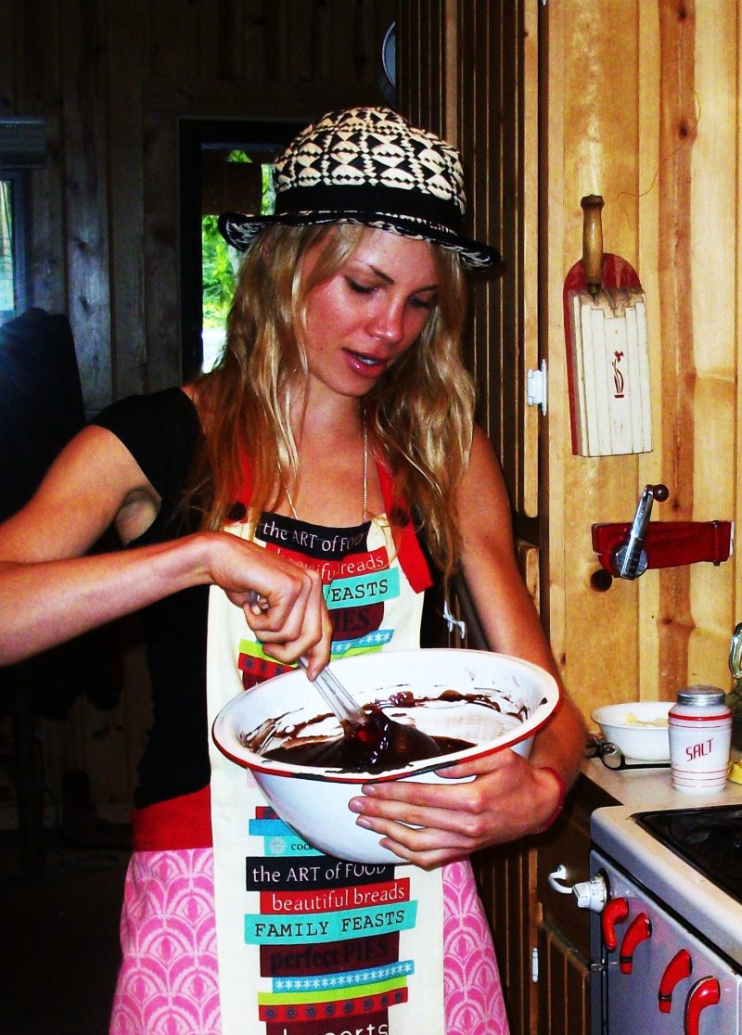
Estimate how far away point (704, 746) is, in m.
1.560
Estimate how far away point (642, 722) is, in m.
1.768
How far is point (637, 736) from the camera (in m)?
1.704
